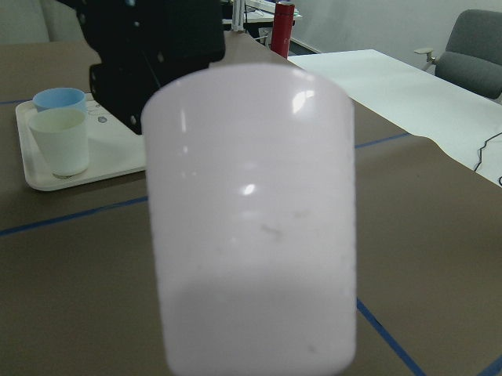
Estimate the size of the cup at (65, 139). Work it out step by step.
True size ≈ 10.0 cm
Endpoints: (51, 109), (81, 171)
Size in pixels = sqrt((81 - 51)^2 + (171 - 109)^2) = 69 px
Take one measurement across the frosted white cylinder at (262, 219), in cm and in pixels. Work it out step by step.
True size ≈ 7.3 cm
Endpoints: (151, 222), (355, 218)
Size in pixels = sqrt((355 - 151)^2 + (222 - 218)^2) = 204 px
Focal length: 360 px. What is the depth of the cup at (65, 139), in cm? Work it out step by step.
Distance = focal length * true size / size in pixels = 360 * 10.0 / 69 = 52.2 cm
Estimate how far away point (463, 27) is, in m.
2.126
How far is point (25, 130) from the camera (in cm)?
64.3
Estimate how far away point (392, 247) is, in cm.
49.2
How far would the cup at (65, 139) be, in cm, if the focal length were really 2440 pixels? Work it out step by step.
Distance = focal length * true size / size in pixels = 2440 * 10.0 / 69 = 353.6 cm
